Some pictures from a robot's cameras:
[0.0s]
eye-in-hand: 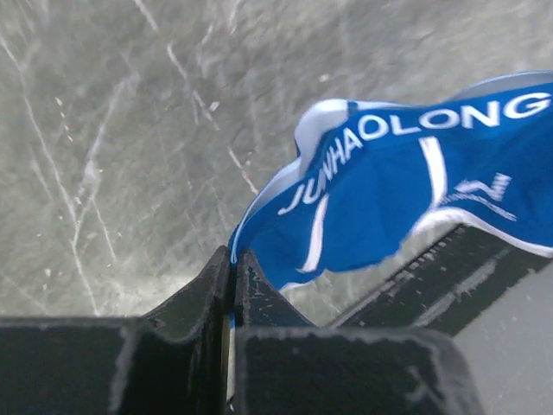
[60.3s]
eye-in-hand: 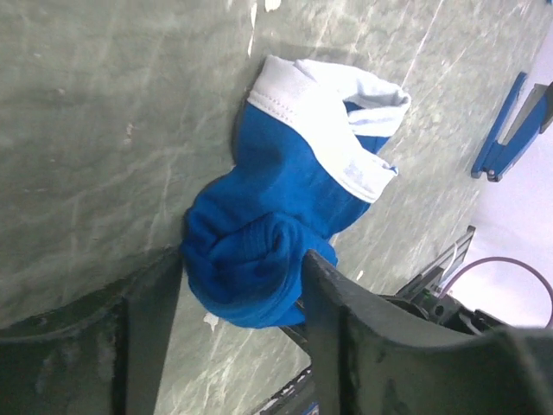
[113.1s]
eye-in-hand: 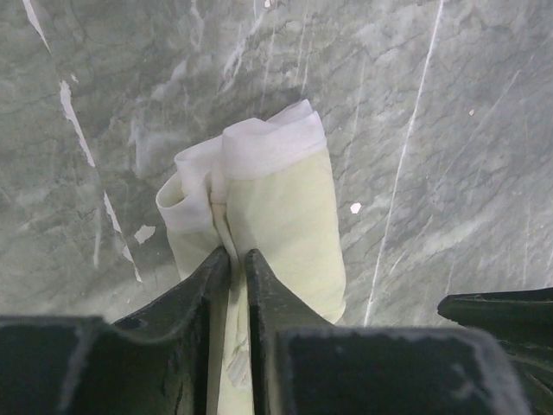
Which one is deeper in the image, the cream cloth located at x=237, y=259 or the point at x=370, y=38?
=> The point at x=370, y=38
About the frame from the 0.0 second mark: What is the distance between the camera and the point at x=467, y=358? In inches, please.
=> Approximately 18.8 inches
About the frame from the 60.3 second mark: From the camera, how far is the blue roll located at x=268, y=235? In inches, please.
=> Approximately 5.7 inches
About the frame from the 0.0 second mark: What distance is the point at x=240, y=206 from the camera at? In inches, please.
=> Approximately 14.1 inches
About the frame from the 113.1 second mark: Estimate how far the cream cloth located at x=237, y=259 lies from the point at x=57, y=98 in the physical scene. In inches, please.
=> Approximately 3.4 inches
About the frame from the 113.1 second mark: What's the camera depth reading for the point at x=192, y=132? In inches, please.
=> Approximately 5.8 inches
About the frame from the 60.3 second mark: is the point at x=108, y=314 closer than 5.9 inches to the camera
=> Yes
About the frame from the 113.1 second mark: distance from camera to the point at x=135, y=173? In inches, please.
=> Approximately 5.6 inches
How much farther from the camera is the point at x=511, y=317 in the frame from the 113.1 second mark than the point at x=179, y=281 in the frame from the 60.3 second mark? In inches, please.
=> 1.2 inches
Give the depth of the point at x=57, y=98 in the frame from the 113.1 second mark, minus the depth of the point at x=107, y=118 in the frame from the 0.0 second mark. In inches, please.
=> -7.3 inches
